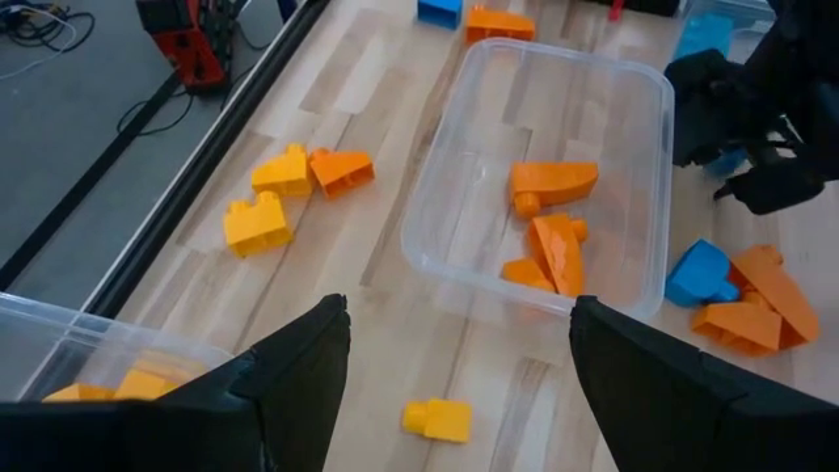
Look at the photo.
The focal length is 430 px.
(1) To drag the blue block located at (698, 286) away from the small yellow block located at (438, 418), should I pull it rightward in the picture?
1) no
2) yes
Solution: 2
(2) Does the blue block located at (698, 286) sit sideways between the small yellow block located at (438, 418) and the image's right edge?
1) no
2) yes
Solution: 2
(3) Calling sorted(objects, key=lambda o: o.y) on pixel coordinates with y pointing down, which is first, the small yellow block located at (438, 418) or the blue block located at (698, 286)?
1) the small yellow block
2) the blue block
Solution: 2
